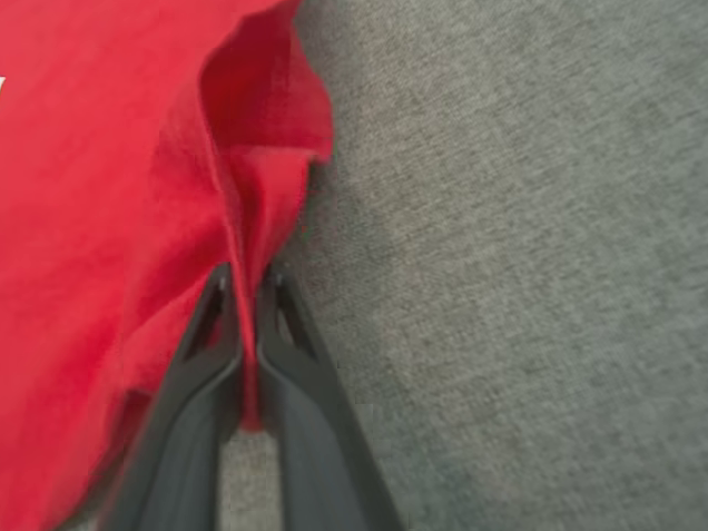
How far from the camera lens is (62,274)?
138 millimetres

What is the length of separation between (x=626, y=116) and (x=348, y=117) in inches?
2.21

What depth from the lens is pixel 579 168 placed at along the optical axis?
0.379 feet

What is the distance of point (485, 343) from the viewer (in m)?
0.110

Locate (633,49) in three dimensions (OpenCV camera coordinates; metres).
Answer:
(0.055, -0.043, 0.120)

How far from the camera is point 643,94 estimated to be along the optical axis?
11.7 cm

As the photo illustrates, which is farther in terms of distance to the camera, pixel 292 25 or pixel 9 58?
pixel 9 58

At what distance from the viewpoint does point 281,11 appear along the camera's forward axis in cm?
13.4

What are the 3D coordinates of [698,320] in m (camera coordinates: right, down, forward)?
(0.055, 0.009, 0.102)

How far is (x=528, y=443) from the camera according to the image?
0.103 meters

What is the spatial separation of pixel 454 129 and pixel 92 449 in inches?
4.18

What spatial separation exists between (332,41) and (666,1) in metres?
0.072

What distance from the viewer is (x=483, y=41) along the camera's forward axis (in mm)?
131

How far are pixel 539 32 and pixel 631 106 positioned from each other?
0.026m

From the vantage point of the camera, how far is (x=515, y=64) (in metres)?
0.127

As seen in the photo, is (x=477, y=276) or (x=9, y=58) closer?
(x=477, y=276)

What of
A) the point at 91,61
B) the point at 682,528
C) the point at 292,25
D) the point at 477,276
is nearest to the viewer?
the point at 682,528

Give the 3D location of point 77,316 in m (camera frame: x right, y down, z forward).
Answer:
(-0.071, 0.014, 0.132)

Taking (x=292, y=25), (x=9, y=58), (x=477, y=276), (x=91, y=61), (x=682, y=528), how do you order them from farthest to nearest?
(x=9, y=58) → (x=91, y=61) → (x=292, y=25) → (x=477, y=276) → (x=682, y=528)

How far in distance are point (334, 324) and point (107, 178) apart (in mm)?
80

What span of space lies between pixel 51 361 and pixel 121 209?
4.4cm

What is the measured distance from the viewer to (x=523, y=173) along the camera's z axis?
0.388ft
